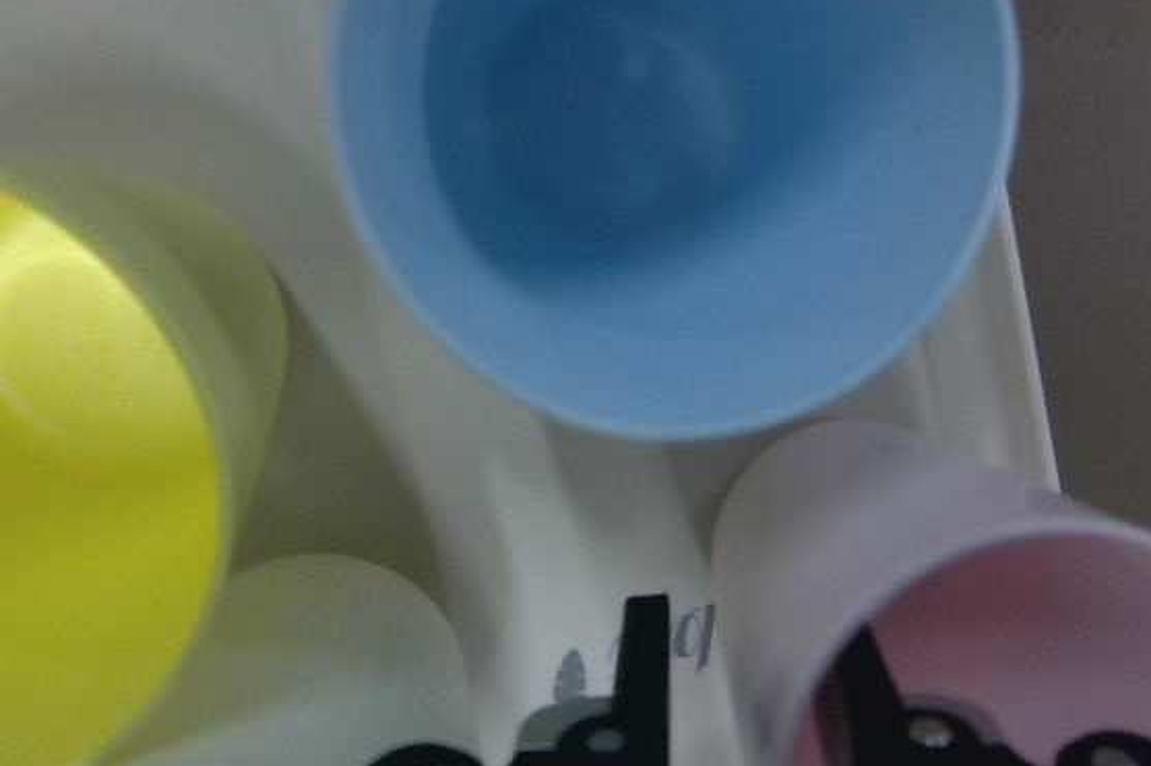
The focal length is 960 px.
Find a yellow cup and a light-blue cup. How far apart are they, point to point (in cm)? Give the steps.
Yellow cup: pixel (135, 451), depth: about 17.4 cm
Light-blue cup: pixel (672, 91), depth: about 18.1 cm
Gap in the image plane: about 11.9 cm
Depth gap = 18.1 - 17.4 = 0.7 cm
Straight-line distance = sqrt(gap in the image plane^2 + depth gap^2) = sqrt(11.9^2 + 0.7^2) = 11.9 cm
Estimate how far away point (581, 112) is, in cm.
17.9
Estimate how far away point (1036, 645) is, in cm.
18.3
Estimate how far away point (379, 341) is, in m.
0.183
